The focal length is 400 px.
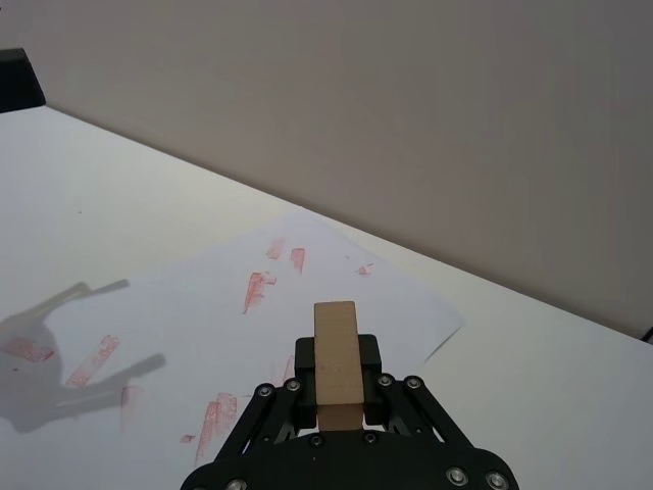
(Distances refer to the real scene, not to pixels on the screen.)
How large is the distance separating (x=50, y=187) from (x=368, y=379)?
416mm

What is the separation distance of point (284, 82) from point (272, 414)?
345 millimetres

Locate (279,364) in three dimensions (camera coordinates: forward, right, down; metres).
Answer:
(0.287, -0.036, 0.086)

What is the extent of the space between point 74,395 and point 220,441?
0.099 meters

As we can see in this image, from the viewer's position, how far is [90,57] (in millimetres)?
496

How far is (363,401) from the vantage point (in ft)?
0.460

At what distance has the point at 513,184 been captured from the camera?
348 millimetres

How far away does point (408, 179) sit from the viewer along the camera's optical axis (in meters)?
0.389

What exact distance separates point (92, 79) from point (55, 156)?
126 millimetres

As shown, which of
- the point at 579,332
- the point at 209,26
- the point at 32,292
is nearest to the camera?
the point at 32,292

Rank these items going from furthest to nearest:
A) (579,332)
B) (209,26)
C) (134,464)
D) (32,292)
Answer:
(209,26)
(579,332)
(32,292)
(134,464)

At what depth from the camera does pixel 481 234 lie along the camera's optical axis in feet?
1.256

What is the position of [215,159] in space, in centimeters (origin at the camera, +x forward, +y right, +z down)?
(48.4, -13.6, -10.3)

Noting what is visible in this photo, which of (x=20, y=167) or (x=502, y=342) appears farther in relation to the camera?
(x=20, y=167)

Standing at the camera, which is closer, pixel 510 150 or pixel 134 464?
pixel 134 464

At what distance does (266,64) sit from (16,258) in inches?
11.18

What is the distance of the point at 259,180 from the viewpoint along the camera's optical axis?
0.470 meters

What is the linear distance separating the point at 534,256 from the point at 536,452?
6.92 inches

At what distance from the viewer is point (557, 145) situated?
0.320 metres

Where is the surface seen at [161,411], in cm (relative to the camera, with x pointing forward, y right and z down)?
(25.1, -10.5, 10.5)

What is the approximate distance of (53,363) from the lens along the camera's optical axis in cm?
26.7

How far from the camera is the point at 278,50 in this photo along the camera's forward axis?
0.385 metres
